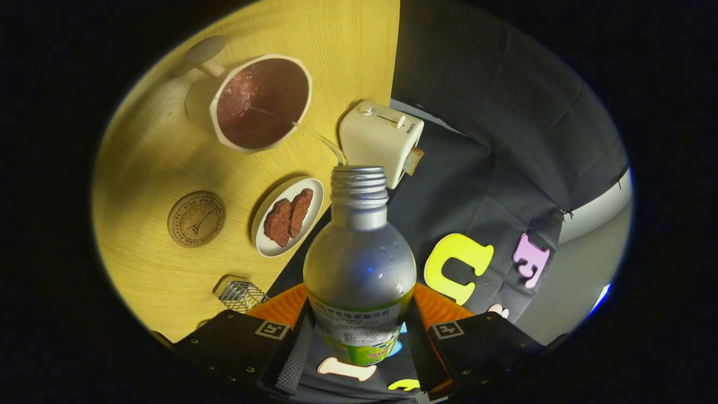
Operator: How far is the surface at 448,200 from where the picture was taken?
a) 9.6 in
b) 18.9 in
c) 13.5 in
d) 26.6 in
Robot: d) 26.6 in
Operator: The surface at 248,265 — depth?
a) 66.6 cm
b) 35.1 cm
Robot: b) 35.1 cm
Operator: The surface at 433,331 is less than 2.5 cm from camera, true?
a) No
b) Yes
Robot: a) No
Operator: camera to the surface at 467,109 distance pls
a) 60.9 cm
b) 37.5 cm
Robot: a) 60.9 cm
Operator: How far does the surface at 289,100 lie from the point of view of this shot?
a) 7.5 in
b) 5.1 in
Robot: b) 5.1 in
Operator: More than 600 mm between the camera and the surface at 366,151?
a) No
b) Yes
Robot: a) No
